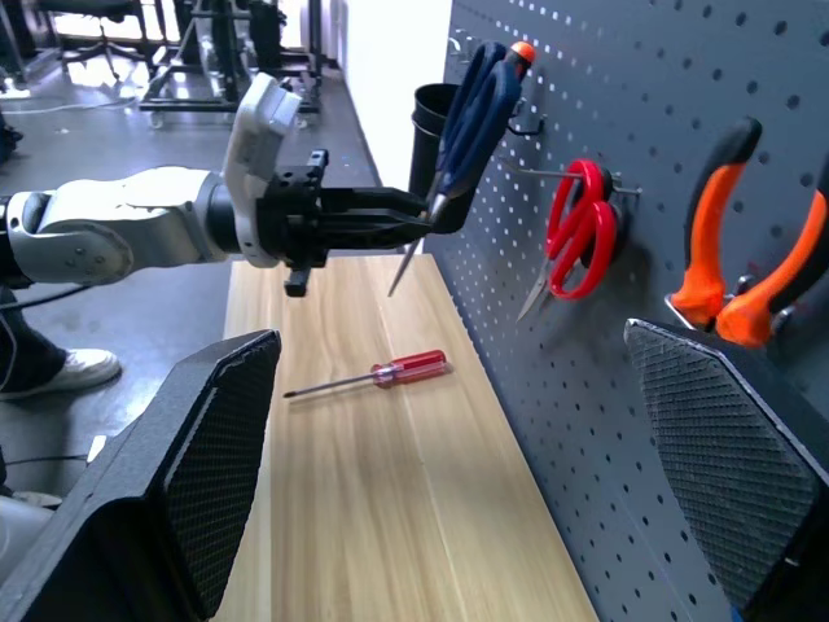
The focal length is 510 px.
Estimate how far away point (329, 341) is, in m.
0.594
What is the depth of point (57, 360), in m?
1.324
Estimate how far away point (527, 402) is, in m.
0.495
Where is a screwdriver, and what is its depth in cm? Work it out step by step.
Position in the image: (421, 366)
Endpoints: (287, 397), (446, 360)
Apparent span = √((446 − 287)² + (397 − 360)²) = 163 px
Physical span ≈ 17.4 cm
Distance = focal length × physical span ÷ apparent span = 510 × 17.4 ÷ 163 = 54.4 cm
